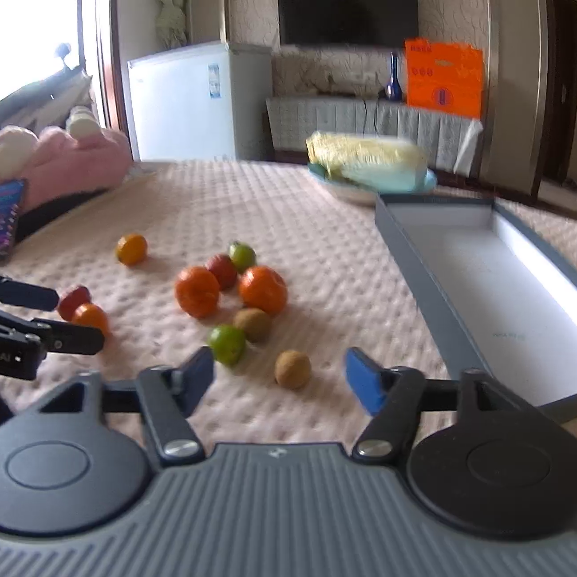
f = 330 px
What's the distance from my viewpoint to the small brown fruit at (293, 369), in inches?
7.6 in

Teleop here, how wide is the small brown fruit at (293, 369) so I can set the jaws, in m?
0.023 m

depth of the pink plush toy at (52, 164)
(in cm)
43.8 cm

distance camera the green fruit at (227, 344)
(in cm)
21.0 cm

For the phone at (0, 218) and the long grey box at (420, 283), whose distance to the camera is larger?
the phone

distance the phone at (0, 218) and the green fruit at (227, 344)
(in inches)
17.8 in

